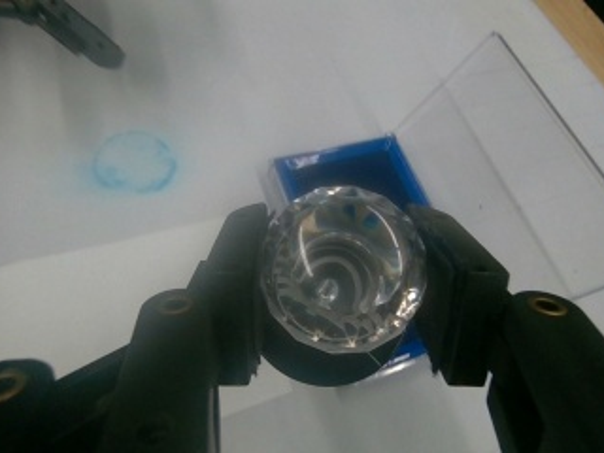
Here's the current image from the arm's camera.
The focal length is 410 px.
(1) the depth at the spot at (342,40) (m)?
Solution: Its depth is about 0.327 meters.
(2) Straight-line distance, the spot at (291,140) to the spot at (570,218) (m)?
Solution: Just about 0.167 meters.
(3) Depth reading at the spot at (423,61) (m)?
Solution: Around 0.333 meters.
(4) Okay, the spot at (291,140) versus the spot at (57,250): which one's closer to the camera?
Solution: The spot at (57,250) is closest.
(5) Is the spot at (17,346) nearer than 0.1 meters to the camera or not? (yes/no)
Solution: no
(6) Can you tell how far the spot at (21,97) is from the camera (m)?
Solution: Roughly 0.257 meters from the viewpoint.
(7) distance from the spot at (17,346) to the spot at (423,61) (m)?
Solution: I'd say 0.334 meters.
